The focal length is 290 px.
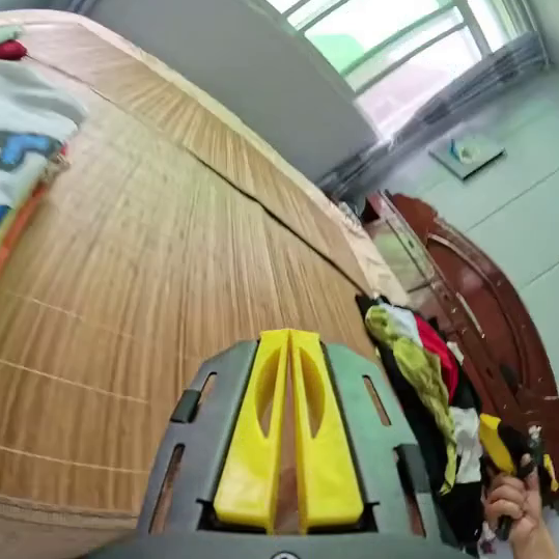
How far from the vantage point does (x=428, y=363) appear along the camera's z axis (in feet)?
2.866

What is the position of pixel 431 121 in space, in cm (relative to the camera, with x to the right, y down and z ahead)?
(142.3, -158.0, 244.2)

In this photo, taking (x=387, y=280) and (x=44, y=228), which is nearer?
(x=44, y=228)

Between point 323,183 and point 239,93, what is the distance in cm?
109.8

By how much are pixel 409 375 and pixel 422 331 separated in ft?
0.779

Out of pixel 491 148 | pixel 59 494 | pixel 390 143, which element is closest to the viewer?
pixel 59 494

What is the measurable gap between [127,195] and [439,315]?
164.9 cm

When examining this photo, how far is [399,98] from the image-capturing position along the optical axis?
2.461m

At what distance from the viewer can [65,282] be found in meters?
0.263

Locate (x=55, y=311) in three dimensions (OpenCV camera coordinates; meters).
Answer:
(-0.217, 0.021, 0.236)

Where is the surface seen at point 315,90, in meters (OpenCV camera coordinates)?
(0.286, -1.590, 2.219)

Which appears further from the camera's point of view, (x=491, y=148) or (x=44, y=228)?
(x=491, y=148)

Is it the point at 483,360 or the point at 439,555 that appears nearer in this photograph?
the point at 439,555

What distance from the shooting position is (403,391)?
2.730ft

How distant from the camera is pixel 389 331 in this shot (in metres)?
0.984

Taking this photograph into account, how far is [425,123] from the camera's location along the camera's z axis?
8.057ft

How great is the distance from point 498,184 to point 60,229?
2678 millimetres

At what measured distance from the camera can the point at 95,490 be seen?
162 mm

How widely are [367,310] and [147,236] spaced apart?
82.2cm

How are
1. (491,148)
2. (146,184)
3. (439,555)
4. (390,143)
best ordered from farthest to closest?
(390,143), (491,148), (146,184), (439,555)

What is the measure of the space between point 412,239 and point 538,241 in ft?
3.042

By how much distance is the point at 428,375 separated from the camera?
852 millimetres

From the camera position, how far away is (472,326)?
144.4cm
